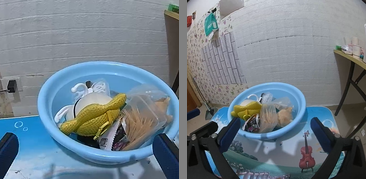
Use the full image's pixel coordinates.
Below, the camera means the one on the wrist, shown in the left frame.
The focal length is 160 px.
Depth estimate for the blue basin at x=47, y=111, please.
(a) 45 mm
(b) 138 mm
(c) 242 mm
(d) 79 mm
(c) 242 mm
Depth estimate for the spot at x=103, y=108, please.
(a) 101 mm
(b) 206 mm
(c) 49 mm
(b) 206 mm
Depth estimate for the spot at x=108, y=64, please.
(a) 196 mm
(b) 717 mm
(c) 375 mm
(c) 375 mm
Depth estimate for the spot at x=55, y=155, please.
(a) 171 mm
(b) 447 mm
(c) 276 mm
(c) 276 mm
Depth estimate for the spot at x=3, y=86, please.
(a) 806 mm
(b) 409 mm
(a) 806 mm
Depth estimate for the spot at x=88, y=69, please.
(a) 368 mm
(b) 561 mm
(a) 368 mm
